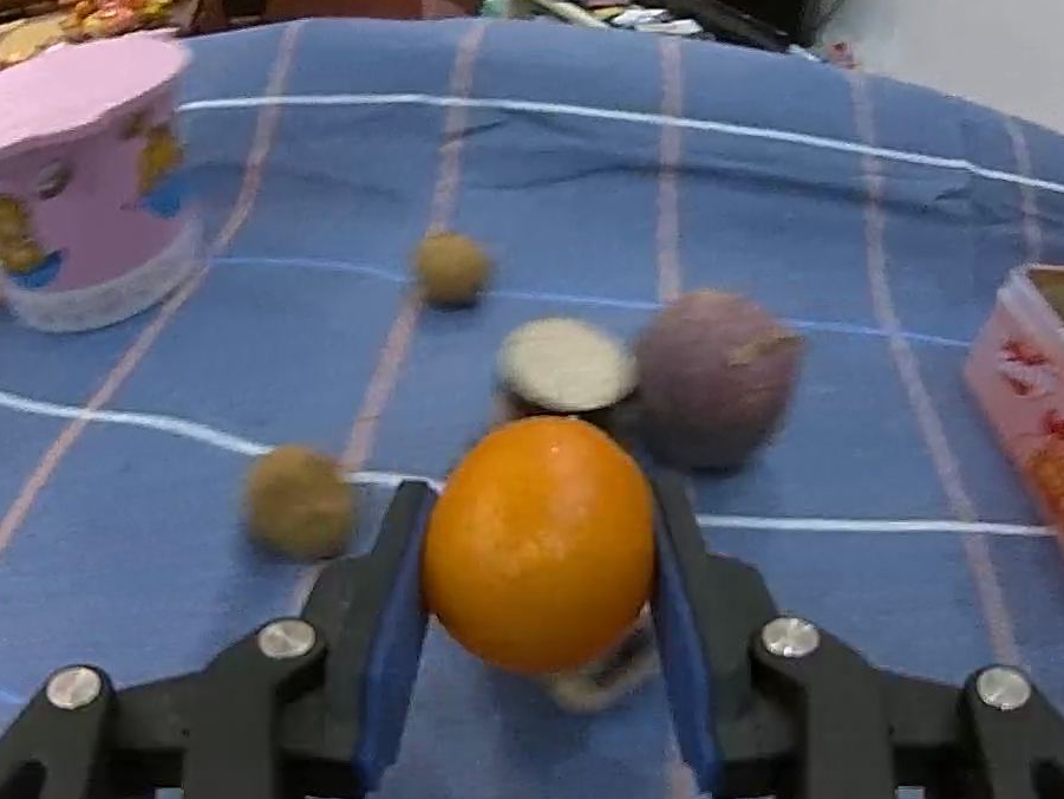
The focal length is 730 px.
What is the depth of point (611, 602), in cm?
9.5
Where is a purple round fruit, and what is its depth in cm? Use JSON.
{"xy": [719, 368], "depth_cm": 17.3}
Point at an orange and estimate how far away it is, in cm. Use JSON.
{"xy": [542, 549], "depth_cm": 9.3}
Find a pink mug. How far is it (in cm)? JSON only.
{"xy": [63, 154], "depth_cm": 18.5}
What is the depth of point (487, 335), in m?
0.24
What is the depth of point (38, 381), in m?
0.20
